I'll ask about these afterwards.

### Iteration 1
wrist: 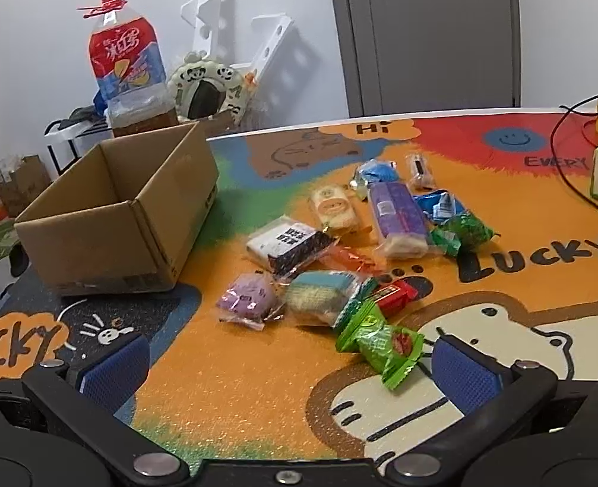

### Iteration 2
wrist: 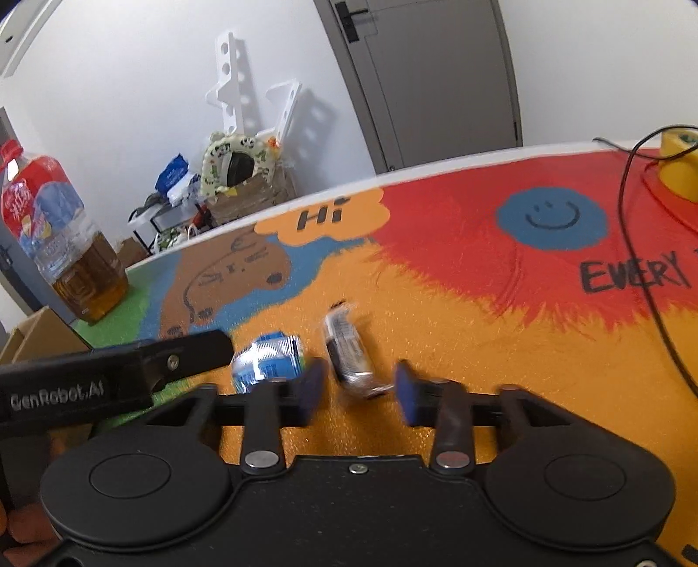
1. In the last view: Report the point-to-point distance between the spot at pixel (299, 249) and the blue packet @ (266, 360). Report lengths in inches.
5.7 in
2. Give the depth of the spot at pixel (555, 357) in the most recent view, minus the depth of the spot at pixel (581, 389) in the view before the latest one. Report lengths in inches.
2.6 in
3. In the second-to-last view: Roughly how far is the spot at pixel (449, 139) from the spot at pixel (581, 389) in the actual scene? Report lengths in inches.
22.6 in
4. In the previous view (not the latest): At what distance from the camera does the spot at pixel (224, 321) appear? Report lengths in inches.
14.7 in
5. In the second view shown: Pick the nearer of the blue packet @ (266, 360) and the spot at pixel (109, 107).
The blue packet @ (266, 360)
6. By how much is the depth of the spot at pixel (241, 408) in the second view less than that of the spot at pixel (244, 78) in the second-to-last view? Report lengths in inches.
67.2 in
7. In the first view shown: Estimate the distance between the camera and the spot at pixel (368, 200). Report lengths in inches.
19.5 in
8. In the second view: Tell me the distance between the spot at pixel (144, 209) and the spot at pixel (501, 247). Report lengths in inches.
86.3 in
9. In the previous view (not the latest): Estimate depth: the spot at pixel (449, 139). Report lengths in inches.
23.7 in
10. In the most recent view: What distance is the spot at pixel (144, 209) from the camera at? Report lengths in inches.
68.9 in
